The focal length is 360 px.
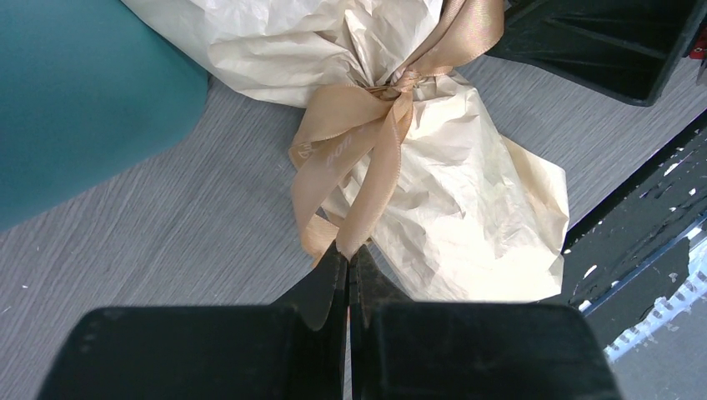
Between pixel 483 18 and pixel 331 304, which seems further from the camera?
pixel 483 18

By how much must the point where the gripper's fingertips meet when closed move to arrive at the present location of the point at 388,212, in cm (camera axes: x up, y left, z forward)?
(1.2, -2.1, 3.7)

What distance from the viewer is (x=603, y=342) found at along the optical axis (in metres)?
0.310

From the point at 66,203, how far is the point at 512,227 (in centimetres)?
27.9

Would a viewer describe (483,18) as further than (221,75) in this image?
No

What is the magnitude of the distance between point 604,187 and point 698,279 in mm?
128

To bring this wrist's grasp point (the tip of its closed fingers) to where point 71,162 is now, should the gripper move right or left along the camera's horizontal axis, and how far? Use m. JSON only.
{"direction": "left", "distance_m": 0.082}

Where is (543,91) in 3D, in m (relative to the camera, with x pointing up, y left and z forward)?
(0.069, -0.120, 0.225)

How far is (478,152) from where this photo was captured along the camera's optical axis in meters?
0.172

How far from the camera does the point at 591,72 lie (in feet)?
0.512

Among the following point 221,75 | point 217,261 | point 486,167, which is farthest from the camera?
point 217,261

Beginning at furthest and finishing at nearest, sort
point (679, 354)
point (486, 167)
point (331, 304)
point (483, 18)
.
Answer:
point (679, 354)
point (486, 167)
point (483, 18)
point (331, 304)

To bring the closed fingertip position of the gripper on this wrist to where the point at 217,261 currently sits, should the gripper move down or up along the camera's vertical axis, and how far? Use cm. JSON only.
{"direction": "down", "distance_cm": 2.5}

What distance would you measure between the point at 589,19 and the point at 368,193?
0.113 m

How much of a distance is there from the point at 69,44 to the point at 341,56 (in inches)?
3.98

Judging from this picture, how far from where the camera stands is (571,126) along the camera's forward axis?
0.236 metres

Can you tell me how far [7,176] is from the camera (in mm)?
86

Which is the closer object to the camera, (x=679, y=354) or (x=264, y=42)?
(x=264, y=42)

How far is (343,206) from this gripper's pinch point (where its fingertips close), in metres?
0.072

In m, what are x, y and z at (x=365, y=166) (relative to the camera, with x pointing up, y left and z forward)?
(0.018, -0.006, 0.185)

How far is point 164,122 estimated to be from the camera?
160mm

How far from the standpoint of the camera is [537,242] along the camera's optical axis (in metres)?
0.199

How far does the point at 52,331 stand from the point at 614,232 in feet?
1.433

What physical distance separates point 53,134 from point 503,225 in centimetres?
19.0

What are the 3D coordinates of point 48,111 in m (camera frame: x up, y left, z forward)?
(0.024, 0.082, 0.096)

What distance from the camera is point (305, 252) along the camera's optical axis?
0.858ft

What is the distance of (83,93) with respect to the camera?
0.108 meters
